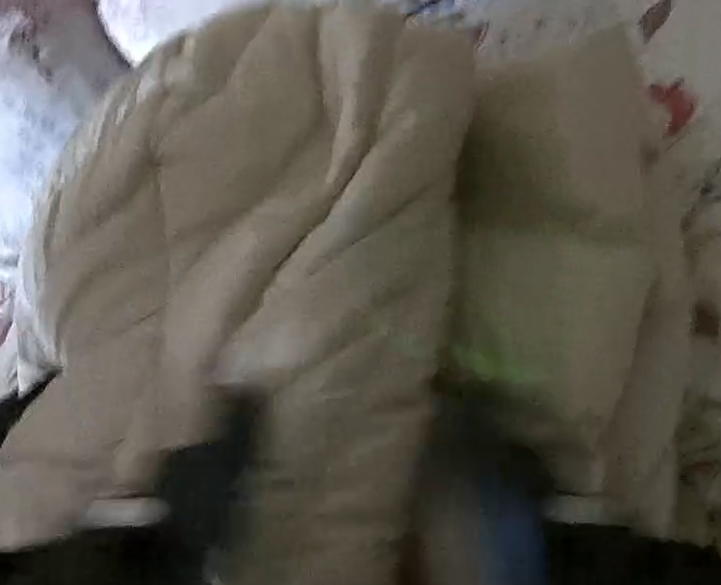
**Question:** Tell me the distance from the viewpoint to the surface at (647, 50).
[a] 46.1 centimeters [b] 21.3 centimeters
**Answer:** [b]

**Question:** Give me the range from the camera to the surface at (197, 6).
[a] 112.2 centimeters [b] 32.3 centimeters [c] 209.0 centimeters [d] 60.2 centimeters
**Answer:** [b]

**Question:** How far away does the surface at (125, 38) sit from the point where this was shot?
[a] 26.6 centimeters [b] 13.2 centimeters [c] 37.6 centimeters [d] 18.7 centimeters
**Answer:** [c]

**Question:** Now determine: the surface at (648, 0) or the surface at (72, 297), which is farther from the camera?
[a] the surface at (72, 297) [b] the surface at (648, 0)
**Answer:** [b]

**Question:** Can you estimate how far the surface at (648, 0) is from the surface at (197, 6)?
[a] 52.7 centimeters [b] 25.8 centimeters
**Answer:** [b]

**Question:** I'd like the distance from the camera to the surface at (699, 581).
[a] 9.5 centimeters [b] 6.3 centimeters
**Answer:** [b]

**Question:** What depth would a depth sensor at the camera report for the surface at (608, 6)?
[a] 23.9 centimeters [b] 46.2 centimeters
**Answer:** [a]

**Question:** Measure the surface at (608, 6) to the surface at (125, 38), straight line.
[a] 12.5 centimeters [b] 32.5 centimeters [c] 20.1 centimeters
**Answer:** [b]

